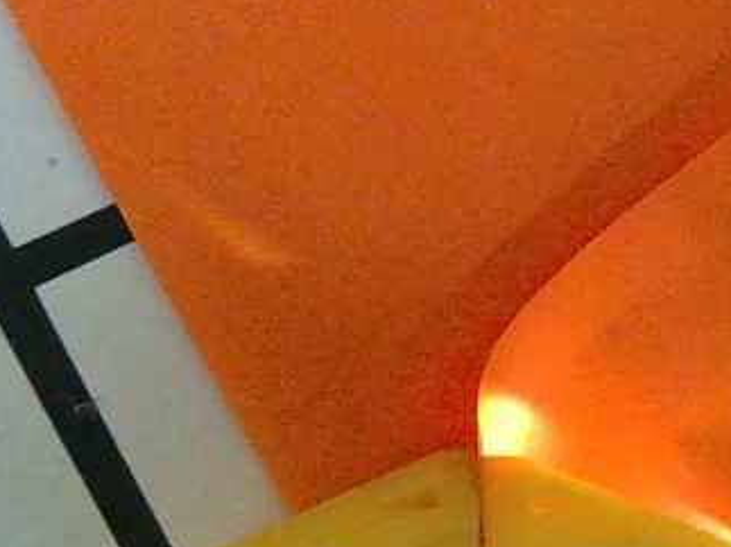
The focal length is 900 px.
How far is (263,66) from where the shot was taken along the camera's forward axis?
0.09 meters

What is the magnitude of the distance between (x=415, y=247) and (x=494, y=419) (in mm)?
19

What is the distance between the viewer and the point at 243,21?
8.7 cm

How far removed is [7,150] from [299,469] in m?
0.04

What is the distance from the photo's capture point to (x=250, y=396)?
0.297 ft

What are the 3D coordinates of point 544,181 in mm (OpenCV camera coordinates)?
(20, -10, 97)

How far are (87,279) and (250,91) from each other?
0.076 feet

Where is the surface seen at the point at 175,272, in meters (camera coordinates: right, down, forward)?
(-0.018, 0.000, 0.088)

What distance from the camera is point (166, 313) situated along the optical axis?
0.09 meters

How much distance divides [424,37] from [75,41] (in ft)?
0.11

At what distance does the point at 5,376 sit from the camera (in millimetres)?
85

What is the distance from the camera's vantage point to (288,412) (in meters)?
0.09

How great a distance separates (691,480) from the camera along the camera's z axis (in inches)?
3.88

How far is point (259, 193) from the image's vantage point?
0.09 metres

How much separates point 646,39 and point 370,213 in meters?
0.04

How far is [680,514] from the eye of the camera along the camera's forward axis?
98 mm

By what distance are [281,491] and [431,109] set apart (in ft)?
0.14

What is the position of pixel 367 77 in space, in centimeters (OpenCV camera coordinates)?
(0.0, -2.0, 9.1)
